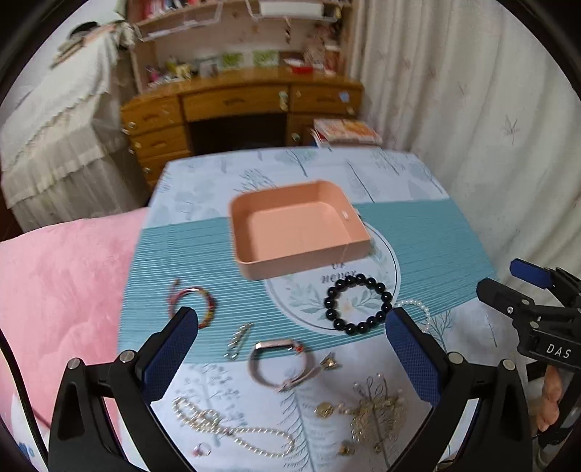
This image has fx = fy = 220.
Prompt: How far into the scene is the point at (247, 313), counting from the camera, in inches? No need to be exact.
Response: roughly 11 inches

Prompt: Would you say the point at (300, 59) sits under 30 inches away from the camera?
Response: no

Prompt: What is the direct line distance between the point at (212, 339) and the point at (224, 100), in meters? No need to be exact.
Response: roughly 0.97 meters

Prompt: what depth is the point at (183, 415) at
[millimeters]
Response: roughly 186 millimeters

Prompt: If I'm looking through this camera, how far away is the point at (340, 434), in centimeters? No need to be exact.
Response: roughly 18 centimeters

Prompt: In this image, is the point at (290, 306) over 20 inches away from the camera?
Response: no

